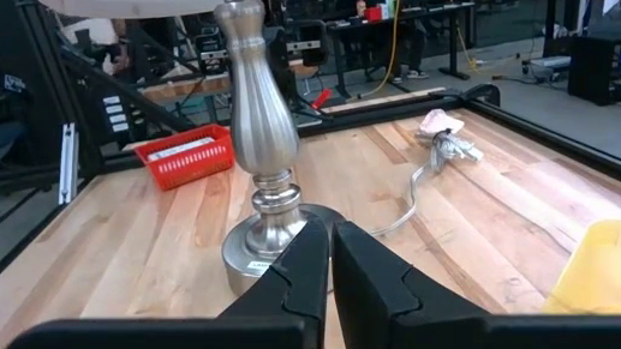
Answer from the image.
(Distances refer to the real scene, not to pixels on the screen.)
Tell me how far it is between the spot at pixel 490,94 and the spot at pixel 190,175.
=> 22.7 inches
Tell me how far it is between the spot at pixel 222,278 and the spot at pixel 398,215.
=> 8.1 inches
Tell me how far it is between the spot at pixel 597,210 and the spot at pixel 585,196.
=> 1.1 inches
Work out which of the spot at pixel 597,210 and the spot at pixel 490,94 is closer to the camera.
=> the spot at pixel 597,210
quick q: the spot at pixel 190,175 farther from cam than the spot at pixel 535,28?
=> no
